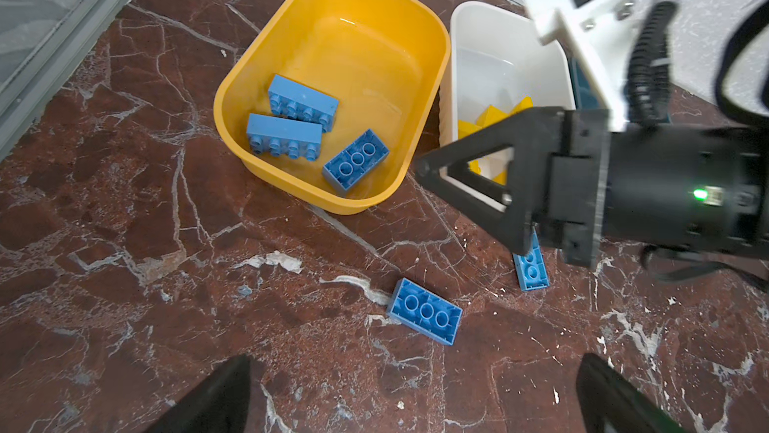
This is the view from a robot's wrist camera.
[request] Mirror the photo across its vertical centre line. From the blue brick at (423, 311), which way is the blue lego at (298, 102) now, left or right? Return JSON.
[reply] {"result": "right"}
[request] Sweeping across the picture rightward, which of the blue brick at (423, 311) or the blue lego at (298, 102) gets touched last? Return JSON.
[reply] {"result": "the blue brick"}
[request] If the photo were a map with north at the top, would the blue brick at (423, 311) be south of the blue lego at (298, 102)? Return JSON.
[reply] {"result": "yes"}
